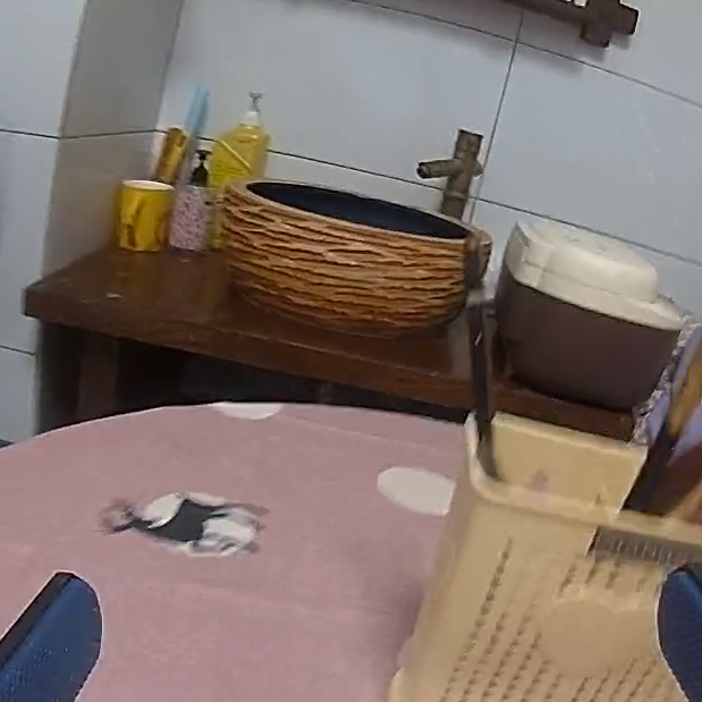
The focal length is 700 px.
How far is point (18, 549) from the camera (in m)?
0.363
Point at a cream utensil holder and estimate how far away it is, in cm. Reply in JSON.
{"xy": [532, 671], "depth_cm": 27.4}
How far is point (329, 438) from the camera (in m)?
0.603
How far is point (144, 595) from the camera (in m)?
0.361
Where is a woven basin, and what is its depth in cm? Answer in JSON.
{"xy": [323, 256], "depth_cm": 81.9}
